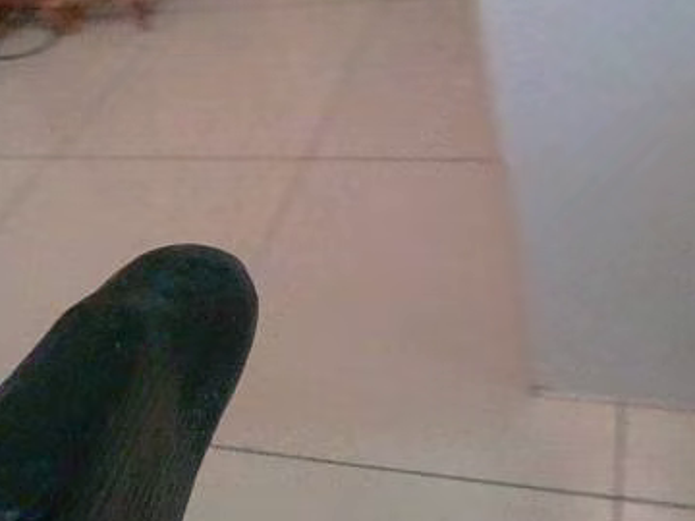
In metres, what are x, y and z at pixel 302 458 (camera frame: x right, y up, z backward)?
(-0.050, -0.225, -0.924)

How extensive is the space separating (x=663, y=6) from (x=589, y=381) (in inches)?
19.41

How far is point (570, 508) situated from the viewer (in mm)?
817

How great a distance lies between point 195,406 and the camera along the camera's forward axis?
3.47 inches

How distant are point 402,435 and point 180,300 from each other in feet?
2.79

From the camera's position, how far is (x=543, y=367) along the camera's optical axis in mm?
894

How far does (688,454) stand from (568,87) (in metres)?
0.45

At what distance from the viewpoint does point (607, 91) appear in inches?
22.76

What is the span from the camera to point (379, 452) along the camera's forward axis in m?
0.90

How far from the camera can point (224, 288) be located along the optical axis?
9.6 centimetres

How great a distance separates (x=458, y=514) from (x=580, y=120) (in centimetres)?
45.0

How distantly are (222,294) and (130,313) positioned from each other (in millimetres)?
16

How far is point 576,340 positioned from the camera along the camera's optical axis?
839 millimetres

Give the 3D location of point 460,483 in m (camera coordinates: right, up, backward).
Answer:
(0.123, -0.241, -0.861)

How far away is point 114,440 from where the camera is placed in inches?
2.76

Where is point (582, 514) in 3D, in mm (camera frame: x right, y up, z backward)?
(243, -263, -812)

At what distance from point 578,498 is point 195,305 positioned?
814 millimetres

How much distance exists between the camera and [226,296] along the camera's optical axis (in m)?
0.10
